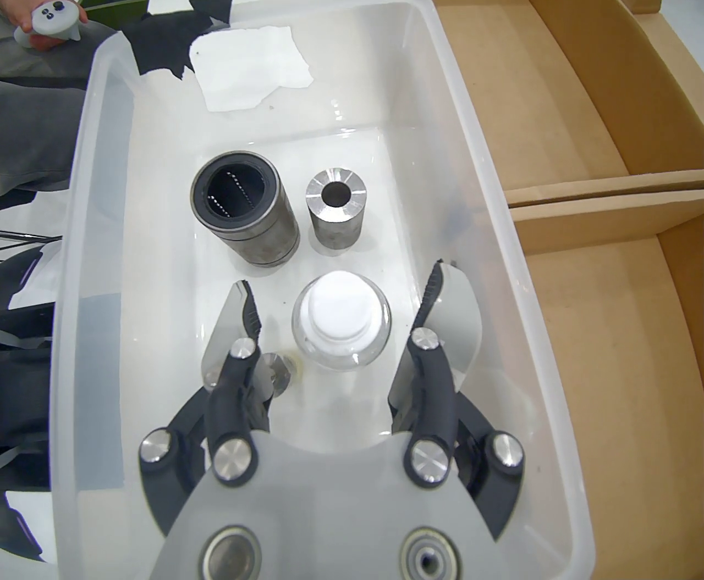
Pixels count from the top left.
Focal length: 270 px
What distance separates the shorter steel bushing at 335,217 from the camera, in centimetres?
about 16.0 centimetres

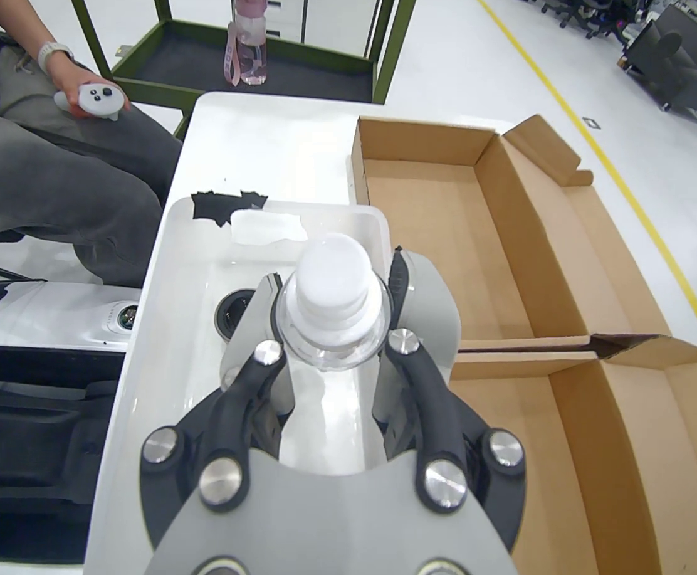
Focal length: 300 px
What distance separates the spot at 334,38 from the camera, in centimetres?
about 156.9 centimetres

